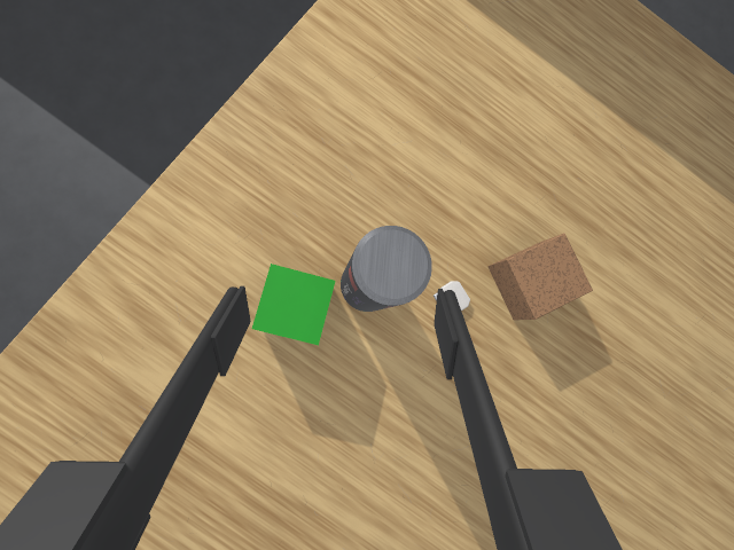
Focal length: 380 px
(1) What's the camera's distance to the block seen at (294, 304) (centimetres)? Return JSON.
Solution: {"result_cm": 31.1}
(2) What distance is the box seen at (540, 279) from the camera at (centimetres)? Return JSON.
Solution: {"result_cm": 35.6}
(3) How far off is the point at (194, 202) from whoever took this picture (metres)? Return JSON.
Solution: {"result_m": 0.365}
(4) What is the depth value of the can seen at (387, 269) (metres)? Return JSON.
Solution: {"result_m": 0.244}
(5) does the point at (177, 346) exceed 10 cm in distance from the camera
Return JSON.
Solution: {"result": true}
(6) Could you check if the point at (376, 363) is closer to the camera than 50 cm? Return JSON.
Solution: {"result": true}
